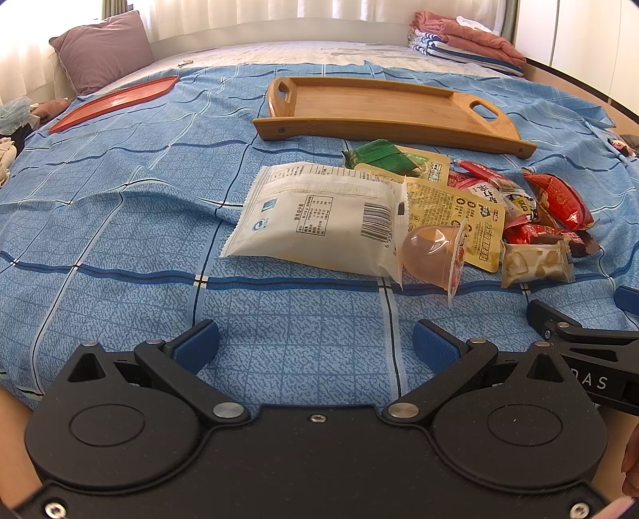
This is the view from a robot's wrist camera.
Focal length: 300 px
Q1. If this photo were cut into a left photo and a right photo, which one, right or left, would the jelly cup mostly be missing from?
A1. left

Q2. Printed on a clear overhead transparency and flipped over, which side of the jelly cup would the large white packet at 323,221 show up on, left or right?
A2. right

